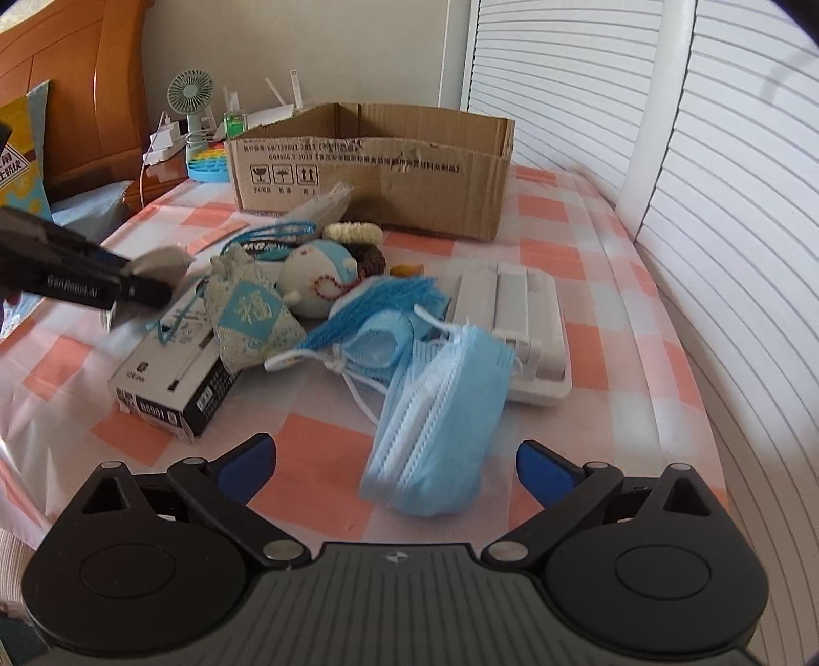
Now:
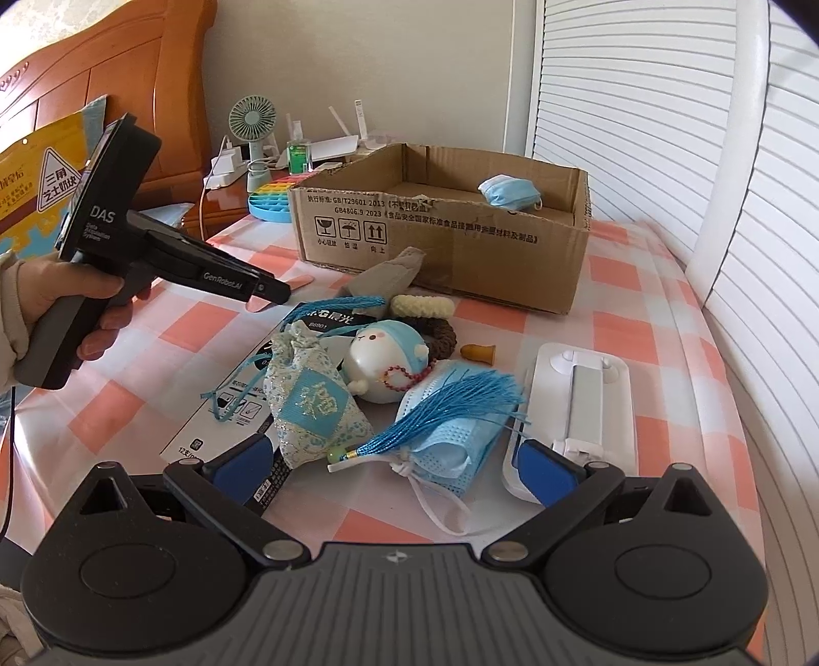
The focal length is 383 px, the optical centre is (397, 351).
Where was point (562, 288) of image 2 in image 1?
[486, 213]
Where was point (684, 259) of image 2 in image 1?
[613, 199]
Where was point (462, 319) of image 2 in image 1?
[391, 247]
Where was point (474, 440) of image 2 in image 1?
[400, 328]
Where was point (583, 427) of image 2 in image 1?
[509, 319]
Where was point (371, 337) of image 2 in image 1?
[303, 252]
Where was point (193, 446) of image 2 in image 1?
[139, 369]
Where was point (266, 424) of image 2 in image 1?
[207, 339]
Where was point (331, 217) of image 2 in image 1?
[266, 165]
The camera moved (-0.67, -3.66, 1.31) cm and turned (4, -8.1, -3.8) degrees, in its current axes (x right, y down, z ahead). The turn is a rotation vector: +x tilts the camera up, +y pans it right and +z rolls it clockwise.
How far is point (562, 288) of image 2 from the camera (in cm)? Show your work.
In image 1: (486, 213)
Lens distortion: too large to triangulate
Depth ~ 26.7 cm
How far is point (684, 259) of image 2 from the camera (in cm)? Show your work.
In image 1: (613, 199)
Lens distortion: too large to triangulate
Depth ~ 40.2 cm
